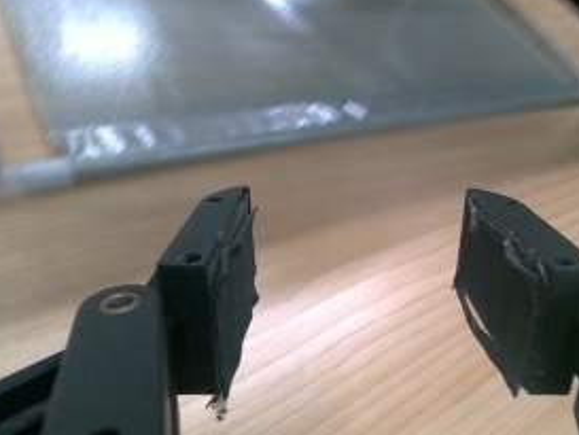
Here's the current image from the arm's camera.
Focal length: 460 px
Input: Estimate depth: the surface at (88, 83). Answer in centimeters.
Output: approximately 23.4 centimeters
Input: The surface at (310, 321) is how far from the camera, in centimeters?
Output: approximately 19.1 centimeters
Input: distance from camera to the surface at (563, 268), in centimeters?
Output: approximately 7.1 centimeters
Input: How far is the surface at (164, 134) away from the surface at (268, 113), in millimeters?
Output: approximately 61 millimeters
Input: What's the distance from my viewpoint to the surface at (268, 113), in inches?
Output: approximately 10.2 inches
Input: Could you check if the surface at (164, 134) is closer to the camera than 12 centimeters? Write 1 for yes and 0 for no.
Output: 0
